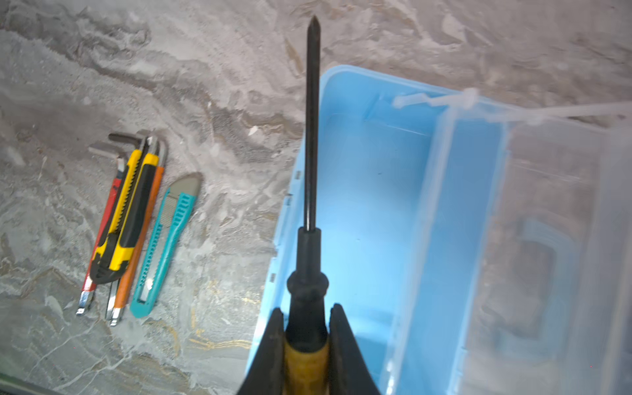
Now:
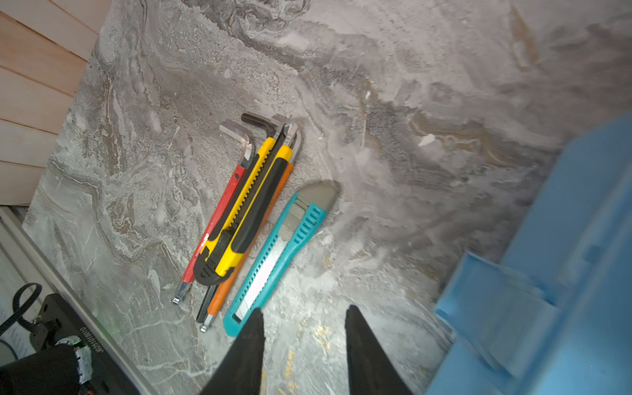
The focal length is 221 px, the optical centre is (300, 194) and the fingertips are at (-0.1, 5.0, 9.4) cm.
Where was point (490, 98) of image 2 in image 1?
[283, 97]
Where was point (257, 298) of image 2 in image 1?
[155, 278]
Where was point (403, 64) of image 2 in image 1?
[228, 79]
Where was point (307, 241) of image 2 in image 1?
[187, 222]
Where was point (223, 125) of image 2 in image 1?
[92, 147]
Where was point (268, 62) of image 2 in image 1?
[124, 87]
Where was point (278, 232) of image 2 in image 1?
[160, 222]
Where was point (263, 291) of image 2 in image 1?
[158, 272]
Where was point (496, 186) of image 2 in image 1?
[296, 151]
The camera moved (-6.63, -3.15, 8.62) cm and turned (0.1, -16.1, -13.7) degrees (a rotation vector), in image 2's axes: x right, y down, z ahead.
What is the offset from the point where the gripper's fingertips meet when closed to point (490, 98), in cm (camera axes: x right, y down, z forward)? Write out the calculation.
Match in image 1: (283, 97)
Lens distortion: small
Corrected for the turn = (283, 97) rotated by (-0.1, 16.1, 13.7) degrees = (370, 101)
Disparity in x = 370 - 490 = -120 px
Pixels from centre = 370 - 300 = 70 px
Depth = (focal length * move right - pixels from centre * move ahead) / disparity = (221 * (-6.63) - 70 * 8.62) / (-120) = (-1465.23 - 603.4) / (-120) = -2068.63 / (-120) = 17.2 cm
Right of the camera: about 14.9 cm
Down from the camera: about -7.0 cm
From the fingertips = (right, down, depth) - fingertips = (14.9, -7.0, 17.2) - (-0.1, 5.0, 9.4) = (15.0, -12.0, 7.8) cm
Between the fingers? no
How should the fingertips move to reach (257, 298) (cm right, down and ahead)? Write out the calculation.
Match in image 1: (155, 278)
Lens distortion: small
Corrected for the turn = (155, 278) rotated by (-0.1, 16.1, 13.7) degrees = (218, 242)
Disparity in y = 242 - 298 = -56 px
Pixels from centre = 242 - 194 = 48 px
Depth = (focal length * move down - pixels from centre * move ahead) / disparity = (221 * (-3.15) - 48 * 8.62) / (-56) = (-696.15 - 413.76) / (-56) = -1109.91 / (-56) = 19.8 cm
Right of the camera: about -3.9 cm
Down from the camera: about 8.7 cm
From the fingertips = (right, down, depth) - fingertips = (-3.9, 8.7, 19.8) - (-0.1, 5.0, 9.4) = (-3.8, 3.7, 10.4) cm
Between the fingers? no
